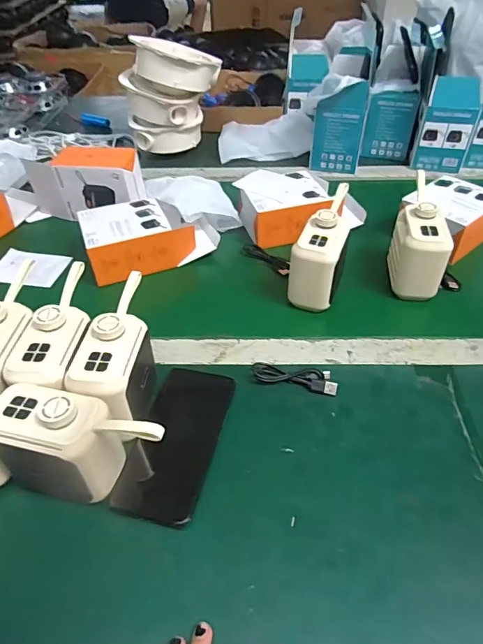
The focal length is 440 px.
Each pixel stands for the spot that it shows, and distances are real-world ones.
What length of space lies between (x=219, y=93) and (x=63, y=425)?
94.7 centimetres

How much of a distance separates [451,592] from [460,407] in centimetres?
17.8

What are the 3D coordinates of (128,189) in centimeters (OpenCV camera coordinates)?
(-17.0, -20.0, 66.7)

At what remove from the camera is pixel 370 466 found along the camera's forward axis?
383 mm

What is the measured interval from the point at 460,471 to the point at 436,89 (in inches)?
25.31

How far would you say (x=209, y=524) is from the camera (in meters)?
0.357

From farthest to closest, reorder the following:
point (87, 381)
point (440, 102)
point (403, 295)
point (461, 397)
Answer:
point (440, 102), point (403, 295), point (461, 397), point (87, 381)

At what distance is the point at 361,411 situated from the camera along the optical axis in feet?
1.409

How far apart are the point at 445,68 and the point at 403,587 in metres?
0.768

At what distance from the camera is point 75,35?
1845mm

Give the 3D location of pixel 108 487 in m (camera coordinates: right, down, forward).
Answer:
(-0.113, 0.141, 0.375)

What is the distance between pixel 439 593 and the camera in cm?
31.2

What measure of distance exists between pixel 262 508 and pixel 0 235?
22.95 inches

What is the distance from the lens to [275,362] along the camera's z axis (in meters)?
0.480

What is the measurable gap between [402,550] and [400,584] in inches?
0.92

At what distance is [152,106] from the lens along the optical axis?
2.598 feet

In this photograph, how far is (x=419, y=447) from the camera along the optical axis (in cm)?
39.5

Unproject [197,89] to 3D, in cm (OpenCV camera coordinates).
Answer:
(-7.6, -39.9, 76.0)

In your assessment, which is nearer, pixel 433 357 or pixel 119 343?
pixel 119 343

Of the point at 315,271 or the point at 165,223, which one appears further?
the point at 165,223

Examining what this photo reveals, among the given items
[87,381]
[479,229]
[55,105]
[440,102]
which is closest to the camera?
[87,381]

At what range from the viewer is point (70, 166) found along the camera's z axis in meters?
0.654

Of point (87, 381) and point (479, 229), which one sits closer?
point (87, 381)
